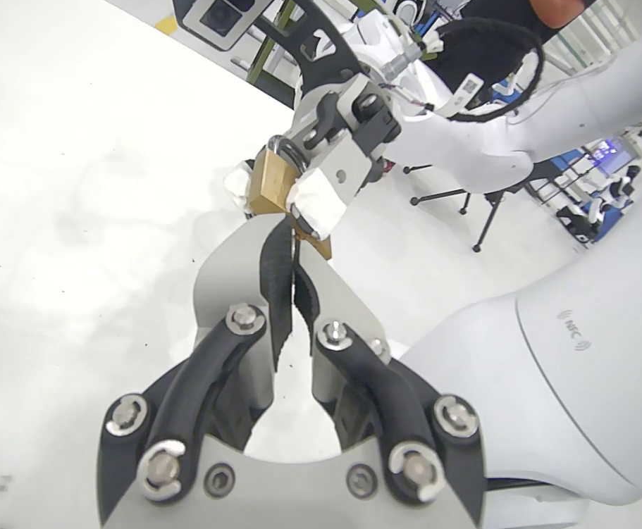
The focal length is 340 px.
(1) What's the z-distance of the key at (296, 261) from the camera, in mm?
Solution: approximately 118 mm
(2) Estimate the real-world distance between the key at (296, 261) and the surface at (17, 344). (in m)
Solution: approximately 0.212 m
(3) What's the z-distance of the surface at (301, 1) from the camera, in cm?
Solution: approximately 18.4 cm
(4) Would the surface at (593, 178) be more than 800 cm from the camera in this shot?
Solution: no
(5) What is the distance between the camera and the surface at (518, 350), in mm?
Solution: approximately 329 mm
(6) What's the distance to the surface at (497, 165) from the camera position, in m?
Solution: approximately 0.468 m
